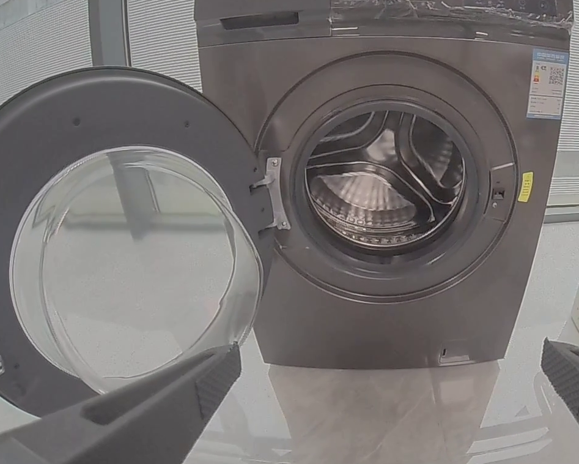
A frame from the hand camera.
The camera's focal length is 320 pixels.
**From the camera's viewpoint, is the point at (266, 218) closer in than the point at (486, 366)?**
yes

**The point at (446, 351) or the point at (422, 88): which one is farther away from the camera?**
the point at (446, 351)

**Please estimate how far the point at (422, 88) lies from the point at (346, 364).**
62.0 centimetres

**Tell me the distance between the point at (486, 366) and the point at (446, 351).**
13.3 centimetres

